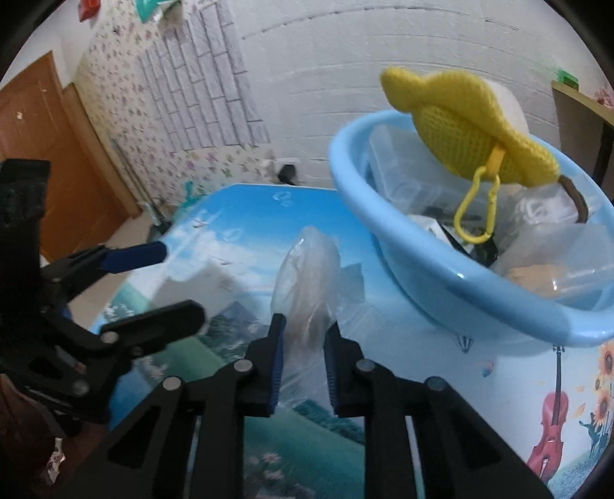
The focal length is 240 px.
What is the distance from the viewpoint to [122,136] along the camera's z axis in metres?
1.038

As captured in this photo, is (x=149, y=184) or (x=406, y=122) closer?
(x=406, y=122)

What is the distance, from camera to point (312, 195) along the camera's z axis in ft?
0.904

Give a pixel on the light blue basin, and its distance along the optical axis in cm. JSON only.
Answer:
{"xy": [383, 230], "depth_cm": 7.7}

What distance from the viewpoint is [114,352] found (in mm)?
66

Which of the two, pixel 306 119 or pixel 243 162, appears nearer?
pixel 306 119

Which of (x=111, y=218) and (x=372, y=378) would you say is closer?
(x=372, y=378)

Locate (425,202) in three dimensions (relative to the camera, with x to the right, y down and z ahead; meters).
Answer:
(0.072, -0.033, 0.124)

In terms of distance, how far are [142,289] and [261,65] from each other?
69.5 centimetres

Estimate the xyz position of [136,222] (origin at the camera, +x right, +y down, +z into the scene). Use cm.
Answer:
(-141.3, -30.9, 160.0)

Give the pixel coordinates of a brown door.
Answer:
[46,153]

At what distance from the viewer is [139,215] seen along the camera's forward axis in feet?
5.478

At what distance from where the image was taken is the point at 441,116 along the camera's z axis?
0.081 m

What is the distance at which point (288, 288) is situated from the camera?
129 mm

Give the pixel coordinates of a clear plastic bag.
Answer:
(311, 276)

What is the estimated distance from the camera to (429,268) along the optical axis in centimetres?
6.5

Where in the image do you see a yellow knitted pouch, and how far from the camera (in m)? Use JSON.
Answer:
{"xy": [460, 127], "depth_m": 0.077}

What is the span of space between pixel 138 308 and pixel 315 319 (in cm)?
20.8

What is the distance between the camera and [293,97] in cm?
58.9

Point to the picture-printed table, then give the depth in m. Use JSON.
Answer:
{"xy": [238, 230], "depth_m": 0.258}

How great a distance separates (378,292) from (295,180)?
740mm

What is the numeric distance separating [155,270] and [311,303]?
221 mm
